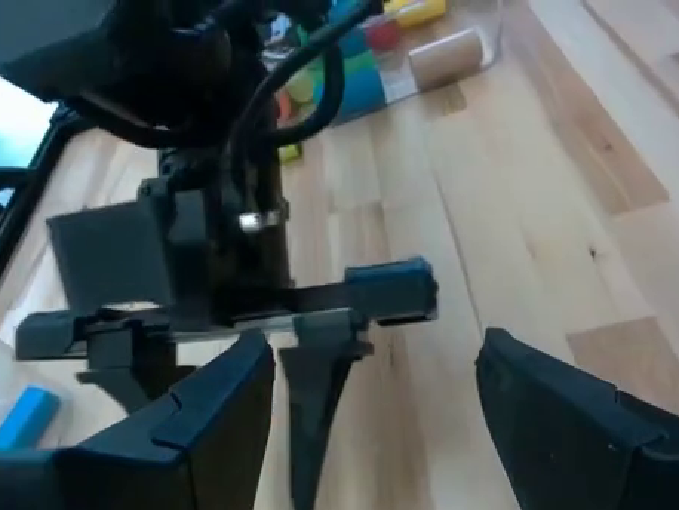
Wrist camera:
**Question:** Measuring each object's horizontal distance from the right edge of the image, which is closer, the tan cylinder located at x=445, y=60 or the blue block located at x=20, y=432?
**Answer:** the tan cylinder

**Question:** A guess about which side of the tan cylinder located at x=445, y=60 the blue block located at x=20, y=432 is on turned out correct. Which side was guessed, left or right?
**Answer:** left

